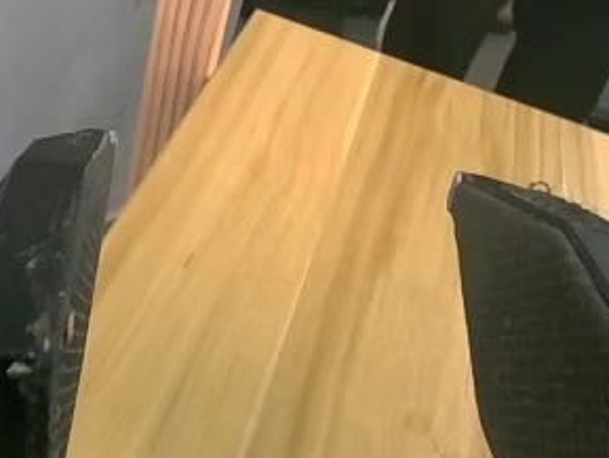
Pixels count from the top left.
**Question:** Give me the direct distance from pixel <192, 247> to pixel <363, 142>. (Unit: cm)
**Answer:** Close to 15 cm.

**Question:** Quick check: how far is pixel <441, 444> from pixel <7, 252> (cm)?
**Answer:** It comes to 34 cm.

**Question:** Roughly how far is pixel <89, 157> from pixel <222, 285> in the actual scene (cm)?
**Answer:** 35 cm

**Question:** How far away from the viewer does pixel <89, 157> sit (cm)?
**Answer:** 8 cm or so.

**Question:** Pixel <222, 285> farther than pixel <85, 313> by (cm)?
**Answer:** Pixel <222, 285> sits 36 cm further back.

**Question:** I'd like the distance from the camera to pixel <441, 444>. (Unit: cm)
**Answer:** That's 39 cm.

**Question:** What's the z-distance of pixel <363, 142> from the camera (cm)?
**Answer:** Pixel <363, 142> sits about 54 cm away.

